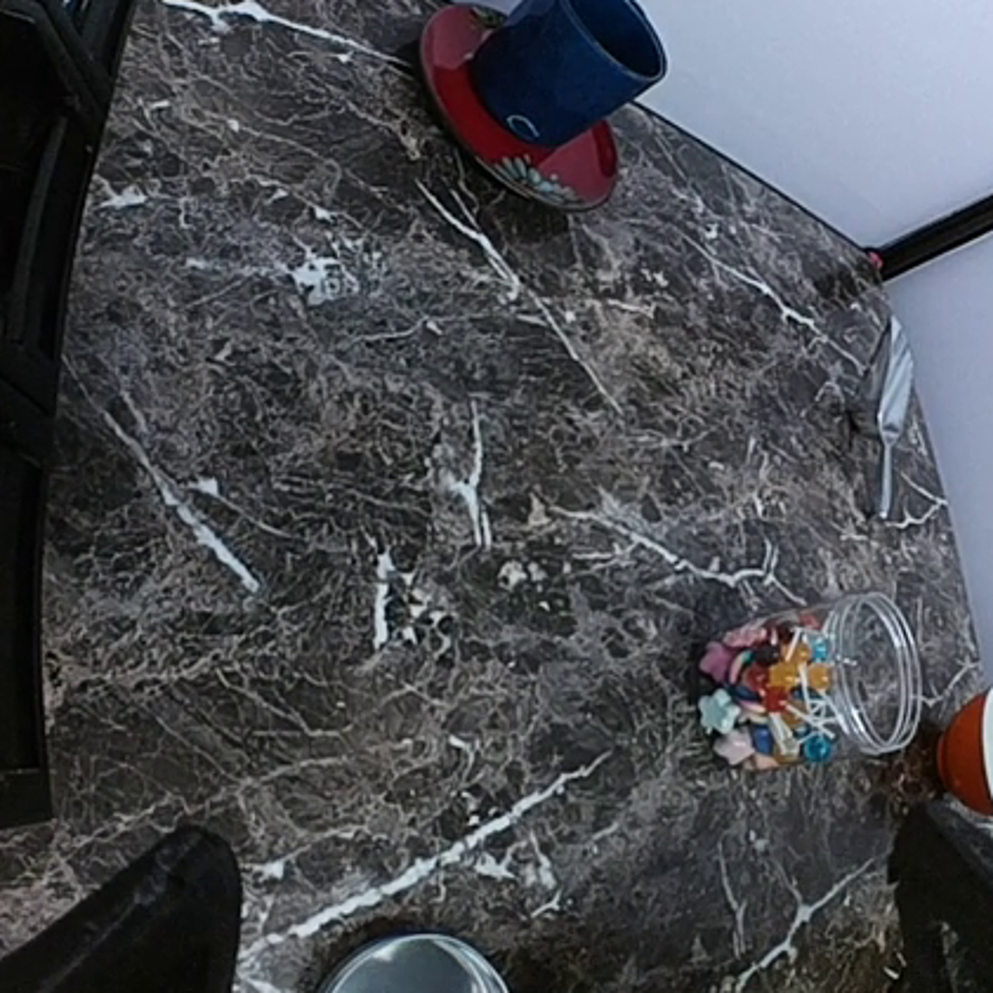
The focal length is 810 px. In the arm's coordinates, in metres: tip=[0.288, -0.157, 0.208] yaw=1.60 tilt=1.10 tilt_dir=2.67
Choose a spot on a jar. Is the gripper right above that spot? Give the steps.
Jar: pixel (819, 682)
Where the gripper would land: (149, 821)
Gap right in the picture ≈ 0.285 m
Gap up in the picture ≈ 0.073 m
Picture right, in the arm's axes = (cos(yaw), sin(yaw)) = (cos(1.60), sin(1.60)) = (-0.029, 1.000)
Picture up, in the arm's axes = (-sin(yaw), cos(yaw)) = (-1.000, -0.029)
Move = gap right × picture right + gap up × picture up = 0.285 × (-0.029, 1.000) + 0.073 × (-1.000, -0.029) = (-0.081, 0.283) m
Goal = tip + move = (0.288, -0.157) + (-0.081, 0.283) = (0.207, 0.126) m
Length of the move = √((-0.081)² + 0.283²) = 0.294 m
Lined up (within 0.02 m)? 0.294 ≥ 0.02, so no
